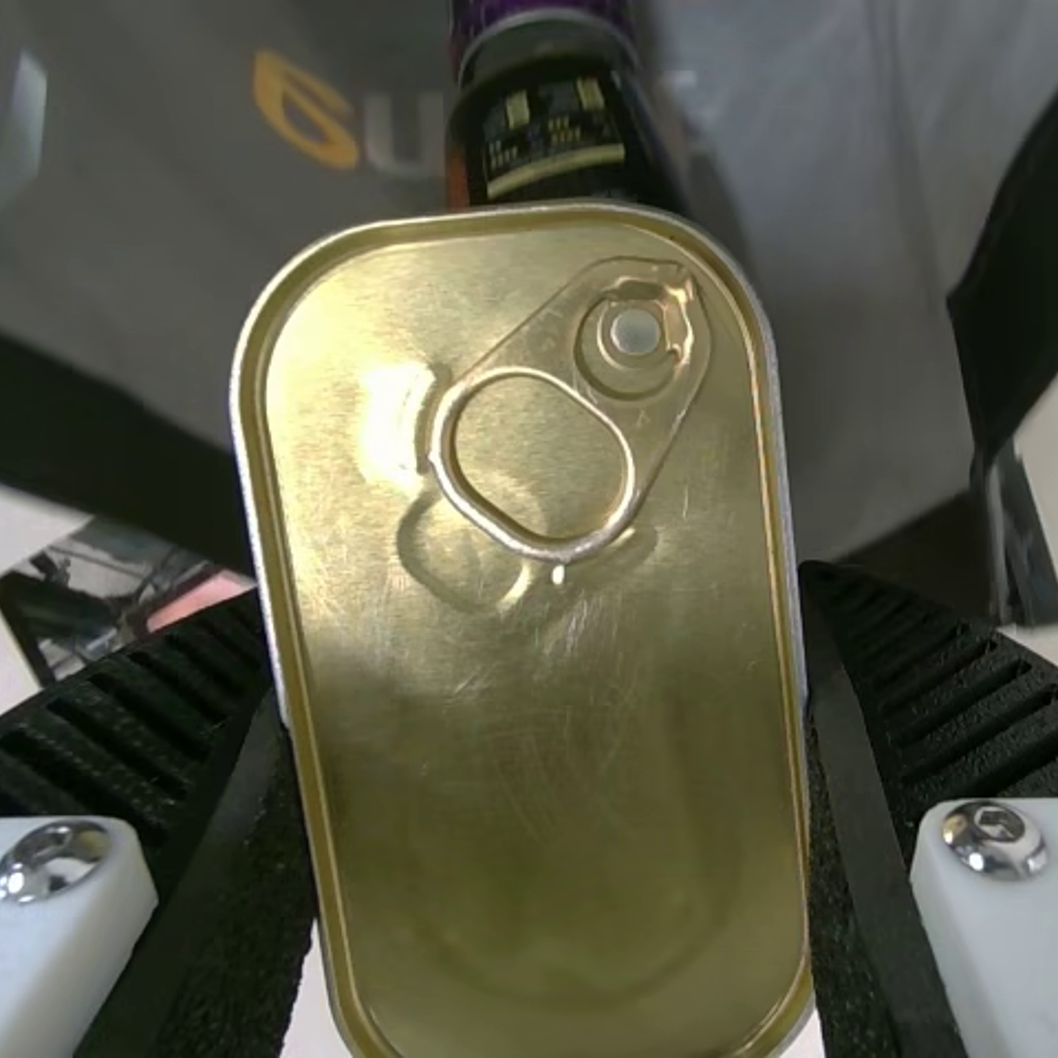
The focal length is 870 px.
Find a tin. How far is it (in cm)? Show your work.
Location: (547, 752)
Endpoints: (276, 671), (795, 615)
Apparent size = sqrt((795 - 276)^2 + (671 - 615)^2) = 522 px
Real size ≈ 5.3 cm
Depth = focal length * real size / apparent size = 870 * 5.3 / 522 = 8.8 cm
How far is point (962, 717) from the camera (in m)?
0.084
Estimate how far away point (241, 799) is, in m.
0.077
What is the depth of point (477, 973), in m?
0.090
